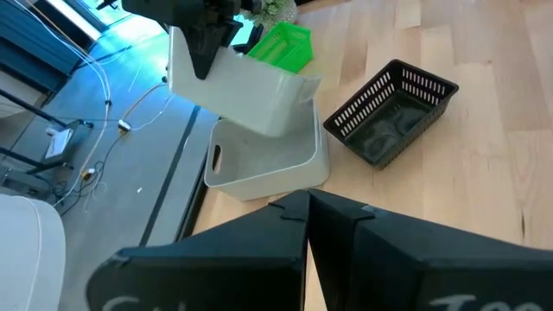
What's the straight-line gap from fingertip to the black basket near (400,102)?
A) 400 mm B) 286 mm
A
